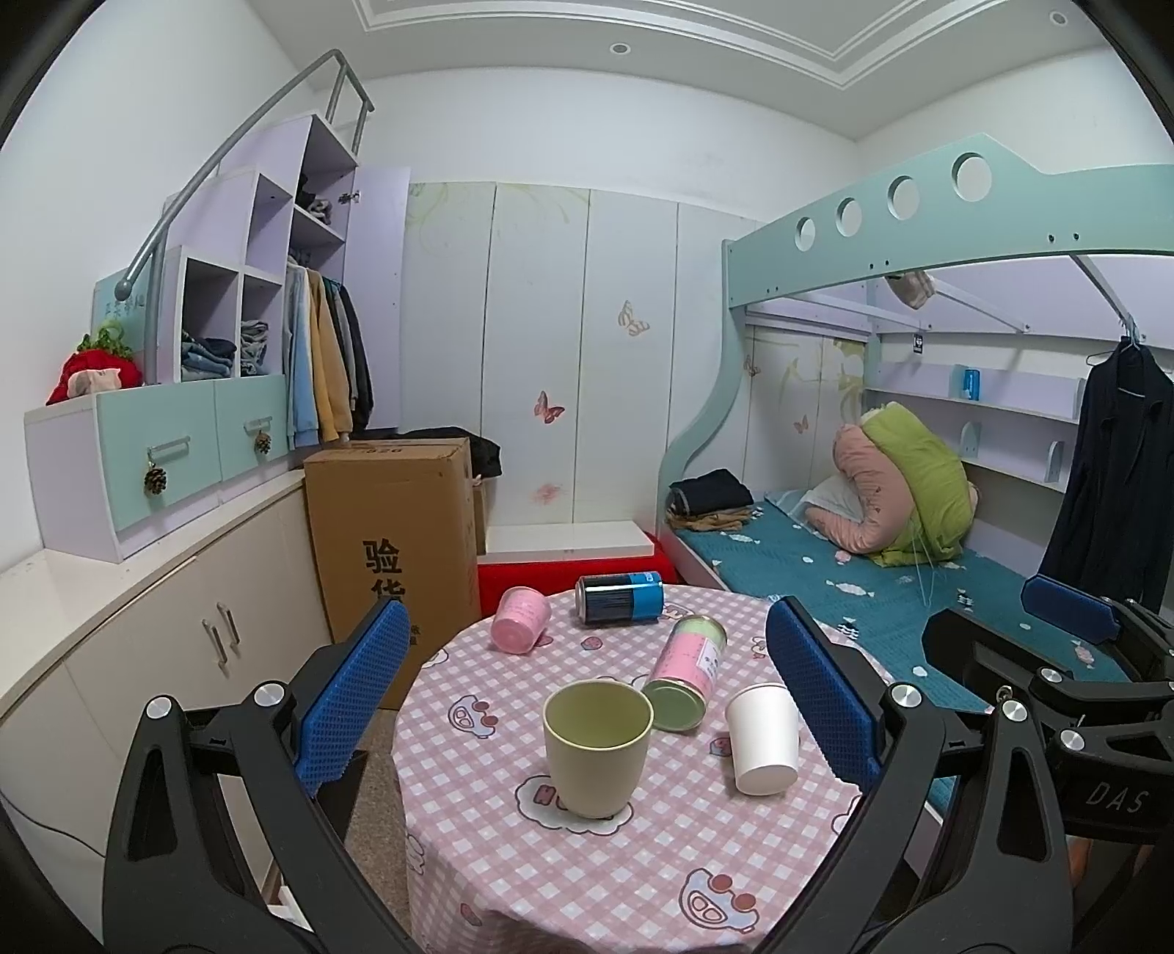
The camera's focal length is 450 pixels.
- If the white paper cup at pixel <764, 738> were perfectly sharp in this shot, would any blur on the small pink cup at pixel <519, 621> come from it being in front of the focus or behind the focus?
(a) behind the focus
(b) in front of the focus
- (a)
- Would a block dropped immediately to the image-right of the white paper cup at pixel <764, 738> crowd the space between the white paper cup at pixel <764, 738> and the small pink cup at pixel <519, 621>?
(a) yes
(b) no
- (b)
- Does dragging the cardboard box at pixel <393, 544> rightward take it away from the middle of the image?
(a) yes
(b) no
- (b)
